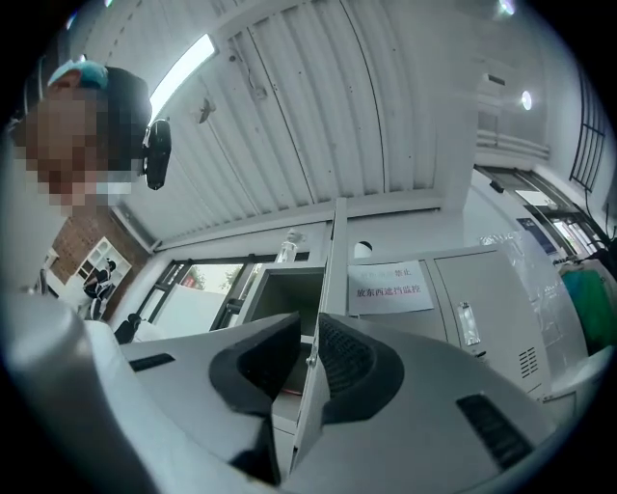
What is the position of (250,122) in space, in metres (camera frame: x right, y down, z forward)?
(-0.517, -1.094, 1.016)

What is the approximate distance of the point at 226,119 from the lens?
100.0cm

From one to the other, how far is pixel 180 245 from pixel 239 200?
1.929 m

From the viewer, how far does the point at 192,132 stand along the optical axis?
109.1 centimetres

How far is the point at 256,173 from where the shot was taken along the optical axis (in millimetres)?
1374

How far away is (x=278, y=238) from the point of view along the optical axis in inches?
61.50

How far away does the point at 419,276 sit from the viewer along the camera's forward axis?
33.9 centimetres

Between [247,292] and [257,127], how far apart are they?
5.387 feet

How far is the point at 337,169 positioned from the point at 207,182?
1562mm

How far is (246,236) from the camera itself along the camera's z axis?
172.2 centimetres

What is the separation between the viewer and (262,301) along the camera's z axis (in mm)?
506

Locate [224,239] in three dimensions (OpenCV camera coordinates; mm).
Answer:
(-1179, -81, 1878)

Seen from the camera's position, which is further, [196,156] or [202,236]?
[202,236]

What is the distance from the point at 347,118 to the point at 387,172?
56.7cm

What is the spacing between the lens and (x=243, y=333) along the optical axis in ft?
0.247

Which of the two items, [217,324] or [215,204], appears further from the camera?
[215,204]

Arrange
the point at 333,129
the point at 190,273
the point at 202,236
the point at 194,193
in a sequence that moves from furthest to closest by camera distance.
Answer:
the point at 190,273
the point at 202,236
the point at 194,193
the point at 333,129

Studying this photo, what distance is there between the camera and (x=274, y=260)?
171.1 centimetres

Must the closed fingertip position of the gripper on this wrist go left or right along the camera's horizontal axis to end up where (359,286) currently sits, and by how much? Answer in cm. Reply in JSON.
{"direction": "right", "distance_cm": 14.7}

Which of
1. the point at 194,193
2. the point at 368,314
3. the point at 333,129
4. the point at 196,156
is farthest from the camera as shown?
the point at 194,193

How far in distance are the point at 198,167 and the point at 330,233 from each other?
5.713ft

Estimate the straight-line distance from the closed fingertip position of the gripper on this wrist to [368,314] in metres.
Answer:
0.290

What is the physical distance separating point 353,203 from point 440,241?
2.615 ft

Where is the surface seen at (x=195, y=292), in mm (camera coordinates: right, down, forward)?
(-1662, 693, 1778)

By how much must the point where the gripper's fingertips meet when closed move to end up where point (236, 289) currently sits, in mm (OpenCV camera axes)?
(-789, 438, 1384)

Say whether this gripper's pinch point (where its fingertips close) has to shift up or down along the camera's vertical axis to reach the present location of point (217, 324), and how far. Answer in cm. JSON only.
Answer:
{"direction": "down", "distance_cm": 72.3}

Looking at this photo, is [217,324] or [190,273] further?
[190,273]
